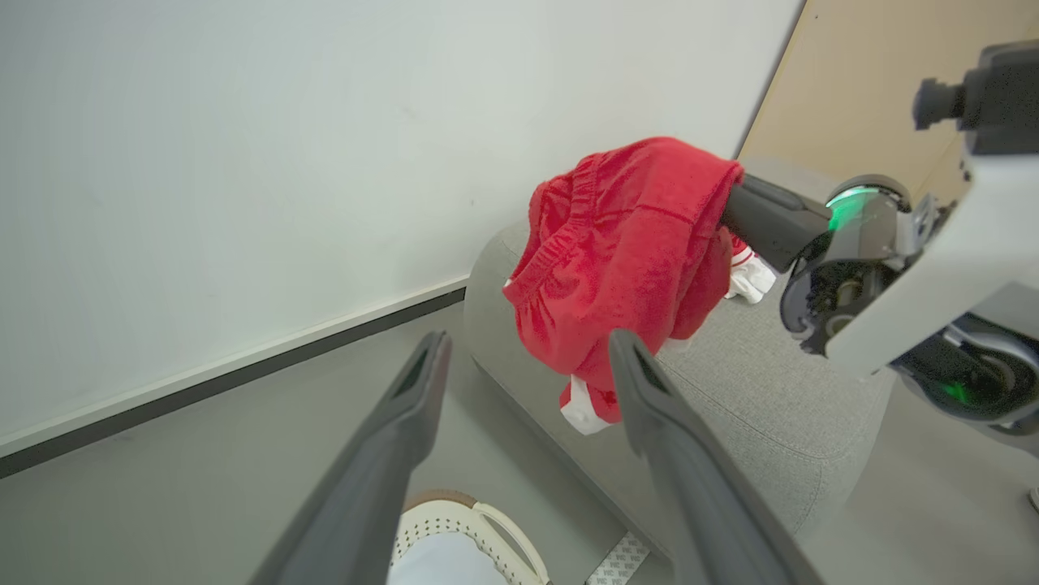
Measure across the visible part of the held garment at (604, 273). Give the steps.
Actual size ≈ 15.2 cm
Edge pixels: (534, 356), (707, 153)
Size in pixels = √((707 - 534)² + (356 - 153)²) = 267 px
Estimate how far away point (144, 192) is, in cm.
48.2
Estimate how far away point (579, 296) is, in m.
0.229
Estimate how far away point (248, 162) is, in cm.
54.3
